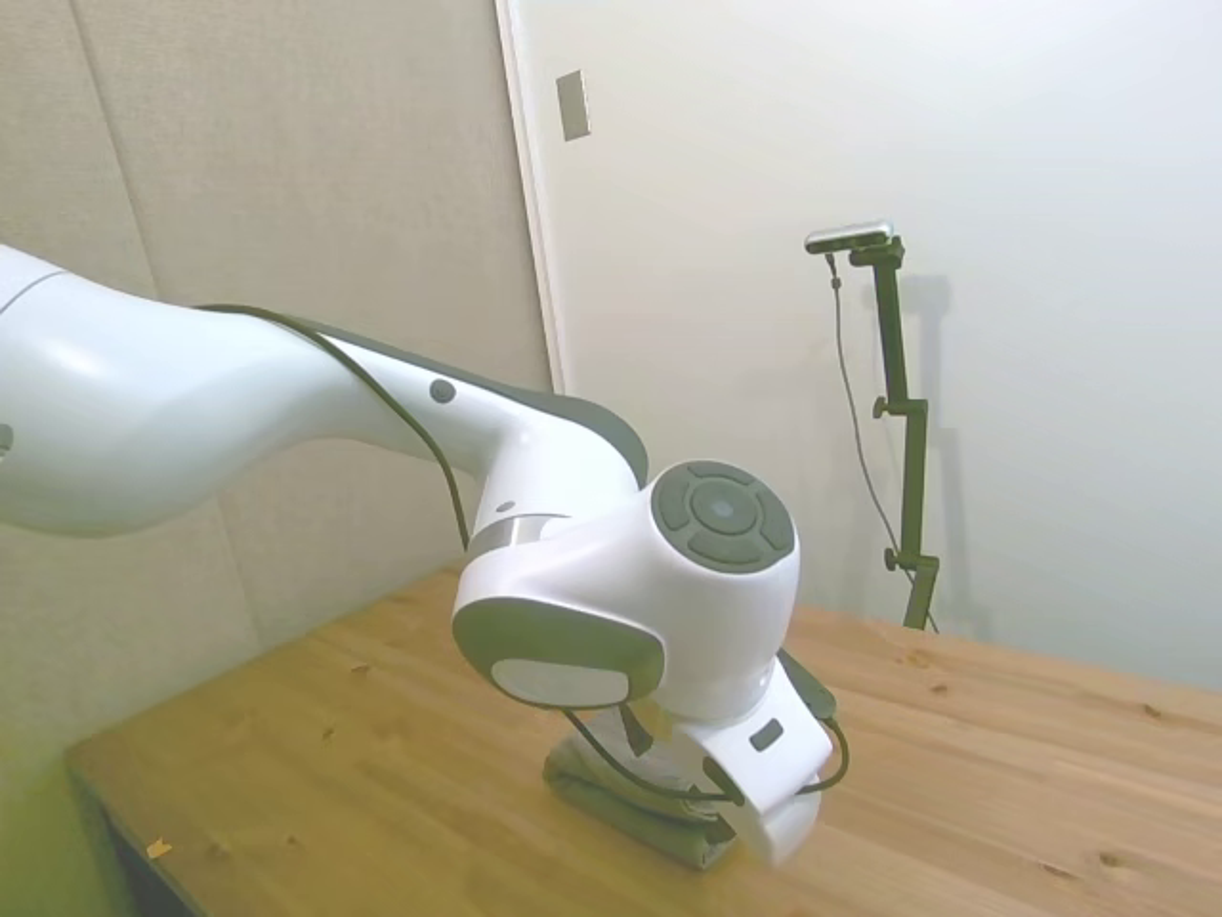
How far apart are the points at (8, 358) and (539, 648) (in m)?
0.242
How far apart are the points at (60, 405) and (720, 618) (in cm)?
28.5
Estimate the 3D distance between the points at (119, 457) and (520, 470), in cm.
18.7
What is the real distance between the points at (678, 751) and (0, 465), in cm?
40.7
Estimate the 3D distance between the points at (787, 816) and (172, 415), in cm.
38.0
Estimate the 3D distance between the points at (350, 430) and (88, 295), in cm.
14.1
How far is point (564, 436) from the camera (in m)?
0.428
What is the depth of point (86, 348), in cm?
29.3
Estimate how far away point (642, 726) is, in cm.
58.2
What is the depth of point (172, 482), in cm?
31.7
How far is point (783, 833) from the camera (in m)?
0.431
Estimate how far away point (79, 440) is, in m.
0.288
